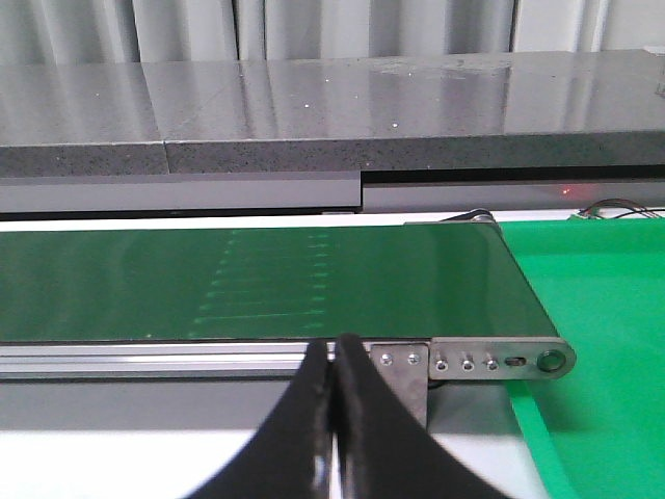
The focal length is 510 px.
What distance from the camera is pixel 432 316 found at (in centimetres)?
31.2

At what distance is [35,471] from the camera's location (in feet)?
1.003

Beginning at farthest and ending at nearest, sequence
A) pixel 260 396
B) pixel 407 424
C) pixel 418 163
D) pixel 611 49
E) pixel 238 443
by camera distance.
pixel 611 49
pixel 418 163
pixel 260 396
pixel 238 443
pixel 407 424

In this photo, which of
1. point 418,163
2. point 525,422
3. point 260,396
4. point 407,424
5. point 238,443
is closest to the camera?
point 407,424

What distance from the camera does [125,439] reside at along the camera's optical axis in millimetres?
326

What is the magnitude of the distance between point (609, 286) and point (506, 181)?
18.9cm

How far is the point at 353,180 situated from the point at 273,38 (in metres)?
0.646

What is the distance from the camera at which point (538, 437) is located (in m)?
0.281

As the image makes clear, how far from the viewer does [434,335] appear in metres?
0.296

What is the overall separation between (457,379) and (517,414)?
0.038 meters

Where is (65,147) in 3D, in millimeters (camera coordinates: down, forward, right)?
(-101, 578, -295)

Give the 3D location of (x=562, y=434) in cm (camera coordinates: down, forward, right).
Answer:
(11.9, 31.4, 14.2)

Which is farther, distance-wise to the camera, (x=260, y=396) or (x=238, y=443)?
(x=260, y=396)

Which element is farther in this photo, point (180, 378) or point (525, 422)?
point (180, 378)

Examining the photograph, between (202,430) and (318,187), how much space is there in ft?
1.111

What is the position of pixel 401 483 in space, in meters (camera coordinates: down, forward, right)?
(0.030, 0.063, 0.009)

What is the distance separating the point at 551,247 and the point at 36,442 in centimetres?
45.4

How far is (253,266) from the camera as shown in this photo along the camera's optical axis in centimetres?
37.3

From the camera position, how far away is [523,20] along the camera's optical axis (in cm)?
108.3

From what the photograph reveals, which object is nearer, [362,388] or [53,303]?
[362,388]

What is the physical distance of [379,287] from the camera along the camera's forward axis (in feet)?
1.125

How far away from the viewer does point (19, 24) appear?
3.785ft

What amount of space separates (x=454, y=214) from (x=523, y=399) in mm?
332
